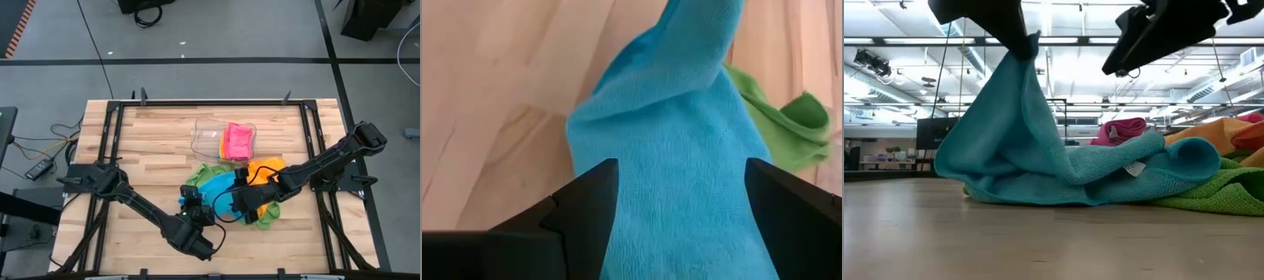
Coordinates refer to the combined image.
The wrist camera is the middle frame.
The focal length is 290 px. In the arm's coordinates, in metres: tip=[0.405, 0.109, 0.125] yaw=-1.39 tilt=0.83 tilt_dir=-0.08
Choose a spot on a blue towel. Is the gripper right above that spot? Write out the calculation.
Blue towel: pixel (670, 135)
Where the gripper would land: (639, 202)
Error right in the picture ≈ 0.021 m
Error up in the picture ≈ 0.047 m
Picture right, in the arm's axes = (cos(yaw), sin(yaw)) = (cos(-1.39), sin(-1.39)) = (0.180, -0.984)
Picture up, in the arm's axes = (-sin(yaw), cos(yaw)) = (0.984, 0.180)
Move = error right × picture right + error up × picture up = 0.021 × (0.180, -0.984) + 0.047 × (0.984, 0.180) = (0.050, -0.012) m
New position = tip + move = (0.405, 0.109) + (0.050, -0.012) = (0.455, 0.097) m
Length of the move = √(0.050² + (-0.012)²) = 0.051 m
Lined up (within 0.02 m)? 0.051 ≥ 0.02, so no
